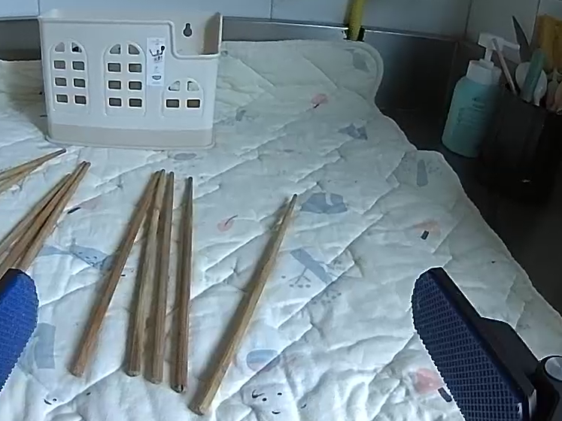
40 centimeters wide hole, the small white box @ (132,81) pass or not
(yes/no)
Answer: yes
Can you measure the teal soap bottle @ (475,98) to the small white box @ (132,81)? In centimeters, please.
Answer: approximately 41.9 centimeters
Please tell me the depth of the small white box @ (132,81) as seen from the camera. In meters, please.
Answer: approximately 0.478 meters
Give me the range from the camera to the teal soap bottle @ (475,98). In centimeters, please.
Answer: approximately 52.5 centimeters
